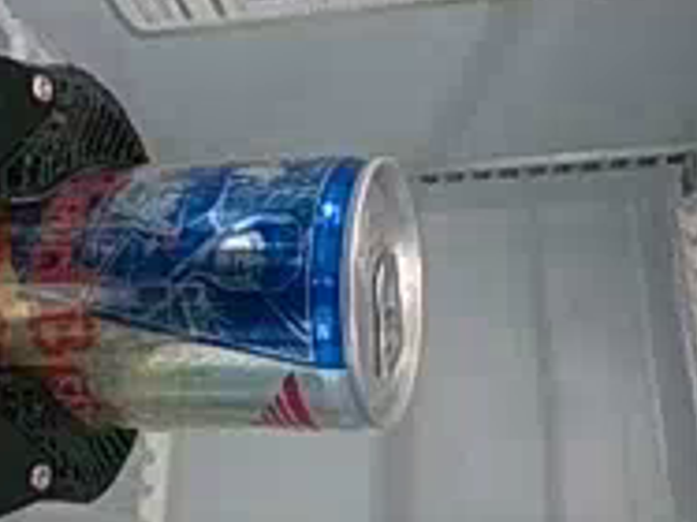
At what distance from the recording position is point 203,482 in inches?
16.89

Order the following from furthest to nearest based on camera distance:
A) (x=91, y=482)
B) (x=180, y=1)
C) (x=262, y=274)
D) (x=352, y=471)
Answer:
(x=352, y=471), (x=180, y=1), (x=91, y=482), (x=262, y=274)

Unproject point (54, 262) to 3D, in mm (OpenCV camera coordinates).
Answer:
(-55, 0, 155)

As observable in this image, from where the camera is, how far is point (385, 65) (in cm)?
35.4

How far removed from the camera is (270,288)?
14.0 cm

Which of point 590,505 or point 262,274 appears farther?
point 590,505

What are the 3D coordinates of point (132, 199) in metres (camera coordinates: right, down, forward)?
(-0.041, -0.012, 0.157)

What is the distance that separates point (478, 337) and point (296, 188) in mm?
298

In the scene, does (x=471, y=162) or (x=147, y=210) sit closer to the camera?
(x=147, y=210)

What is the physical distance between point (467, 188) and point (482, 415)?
122 mm

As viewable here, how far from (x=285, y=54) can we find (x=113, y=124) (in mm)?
184

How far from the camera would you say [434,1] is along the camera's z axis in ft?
1.037

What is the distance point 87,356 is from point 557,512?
0.298 m

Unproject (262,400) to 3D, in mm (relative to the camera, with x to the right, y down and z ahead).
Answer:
(-15, 24, 142)

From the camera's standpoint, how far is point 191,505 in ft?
1.392

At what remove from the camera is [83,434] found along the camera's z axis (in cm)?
16.7

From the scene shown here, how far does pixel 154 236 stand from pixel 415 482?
292 millimetres

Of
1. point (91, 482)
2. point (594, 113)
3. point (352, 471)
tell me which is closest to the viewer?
point (91, 482)

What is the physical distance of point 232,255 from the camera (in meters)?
0.144

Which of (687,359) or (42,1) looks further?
(687,359)

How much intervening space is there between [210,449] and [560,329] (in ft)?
0.648

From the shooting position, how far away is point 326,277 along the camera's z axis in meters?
0.138

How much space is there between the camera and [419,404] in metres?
0.424
